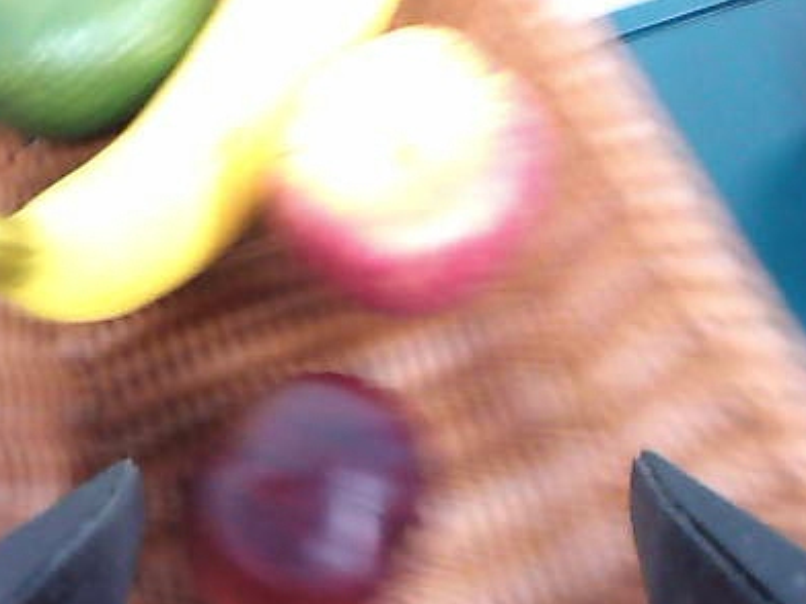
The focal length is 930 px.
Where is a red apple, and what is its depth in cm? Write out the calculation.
Position in the image: (412, 175)
Edges: (302, 86), (516, 250)
Apparent size = √((516 - 302)² + (250 - 86)²) = 270 px
Real size ≈ 6.6 cm
Depth = focal length · real size / apparent size = 930 · 6.6 / 270 = 22.7 cm
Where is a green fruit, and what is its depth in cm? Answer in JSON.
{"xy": [60, 33], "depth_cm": 25.1}
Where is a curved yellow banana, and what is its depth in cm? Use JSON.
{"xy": [138, 218], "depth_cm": 22.7}
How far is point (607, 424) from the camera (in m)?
0.26
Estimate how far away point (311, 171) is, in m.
0.22
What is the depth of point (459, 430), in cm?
26.1
